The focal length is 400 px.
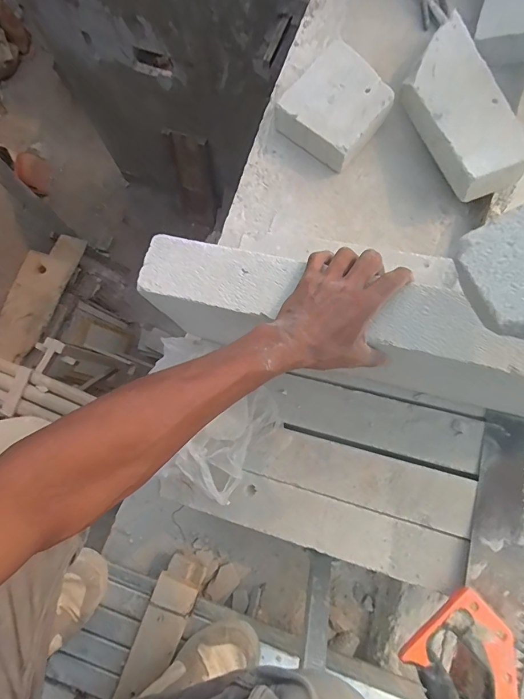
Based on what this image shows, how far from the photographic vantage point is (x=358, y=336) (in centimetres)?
39.3

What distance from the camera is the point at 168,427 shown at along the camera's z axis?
0.29m

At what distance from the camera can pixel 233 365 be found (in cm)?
33.6

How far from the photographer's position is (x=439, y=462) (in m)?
0.55

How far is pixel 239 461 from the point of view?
1.837 feet

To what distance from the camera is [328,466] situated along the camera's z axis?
0.57 m

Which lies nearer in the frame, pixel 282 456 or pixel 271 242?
pixel 282 456

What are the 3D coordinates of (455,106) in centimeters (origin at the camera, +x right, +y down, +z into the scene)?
(41.0, -51.5, 84.1)

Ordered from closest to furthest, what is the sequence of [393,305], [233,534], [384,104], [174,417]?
[174,417], [393,305], [233,534], [384,104]

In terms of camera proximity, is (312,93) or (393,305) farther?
(312,93)

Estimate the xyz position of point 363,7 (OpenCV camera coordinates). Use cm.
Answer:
(26.8, -89.8, 104.3)

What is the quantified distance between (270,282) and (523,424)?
404mm

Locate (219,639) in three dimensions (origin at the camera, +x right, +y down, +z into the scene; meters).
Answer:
(-0.061, 0.417, 0.570)

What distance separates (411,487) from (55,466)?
46.3 cm

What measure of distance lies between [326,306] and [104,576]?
0.55 metres

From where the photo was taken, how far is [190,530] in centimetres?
77.4

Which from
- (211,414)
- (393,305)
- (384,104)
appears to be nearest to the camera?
(211,414)

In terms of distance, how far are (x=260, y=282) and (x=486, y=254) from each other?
0.23 m

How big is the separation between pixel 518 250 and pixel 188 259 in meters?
0.33

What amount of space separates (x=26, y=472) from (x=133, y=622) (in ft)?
1.70

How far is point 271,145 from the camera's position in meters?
0.97

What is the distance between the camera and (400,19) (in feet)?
3.33

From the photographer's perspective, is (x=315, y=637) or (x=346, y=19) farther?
(x=346, y=19)
